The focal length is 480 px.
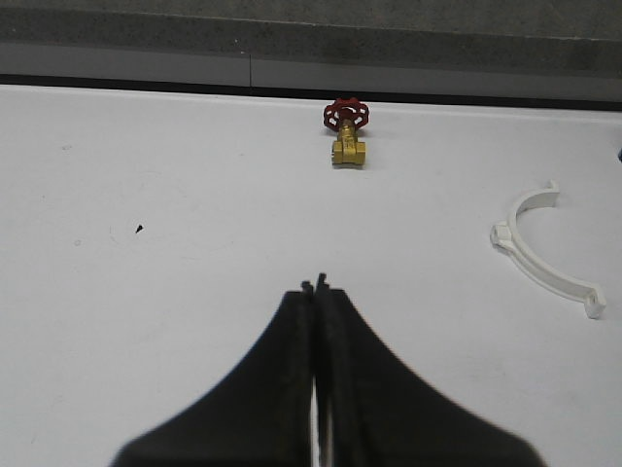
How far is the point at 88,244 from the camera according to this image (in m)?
0.418

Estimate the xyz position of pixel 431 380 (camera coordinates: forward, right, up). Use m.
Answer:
(0.349, 0.087, -0.123)

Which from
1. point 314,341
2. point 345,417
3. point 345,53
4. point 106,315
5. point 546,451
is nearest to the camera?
point 345,417

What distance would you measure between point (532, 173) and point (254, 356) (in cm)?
50.4

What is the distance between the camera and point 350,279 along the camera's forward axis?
407 mm

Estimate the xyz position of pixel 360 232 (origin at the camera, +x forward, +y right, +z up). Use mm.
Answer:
(447, 45, -19)

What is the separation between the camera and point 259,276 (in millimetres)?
404

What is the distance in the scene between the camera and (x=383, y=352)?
0.293ft

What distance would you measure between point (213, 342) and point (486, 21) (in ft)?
1.545

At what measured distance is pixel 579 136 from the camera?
22.63 inches

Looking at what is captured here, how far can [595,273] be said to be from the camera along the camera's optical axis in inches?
16.79

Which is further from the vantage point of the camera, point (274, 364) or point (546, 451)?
point (546, 451)

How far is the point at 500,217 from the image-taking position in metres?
0.471

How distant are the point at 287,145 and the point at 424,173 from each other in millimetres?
154

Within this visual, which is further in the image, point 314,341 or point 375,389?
point 314,341

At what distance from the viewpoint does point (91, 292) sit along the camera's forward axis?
0.384 meters

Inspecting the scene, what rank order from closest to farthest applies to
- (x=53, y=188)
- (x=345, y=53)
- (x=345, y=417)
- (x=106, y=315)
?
(x=345, y=417), (x=106, y=315), (x=53, y=188), (x=345, y=53)

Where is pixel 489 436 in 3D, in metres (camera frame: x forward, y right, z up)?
(0.062, 0.023, -0.029)

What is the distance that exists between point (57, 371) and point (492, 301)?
0.337 meters

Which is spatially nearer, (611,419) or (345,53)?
(611,419)

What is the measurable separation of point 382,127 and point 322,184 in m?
0.127

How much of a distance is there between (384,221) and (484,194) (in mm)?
118

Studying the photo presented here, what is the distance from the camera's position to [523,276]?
16.56 inches
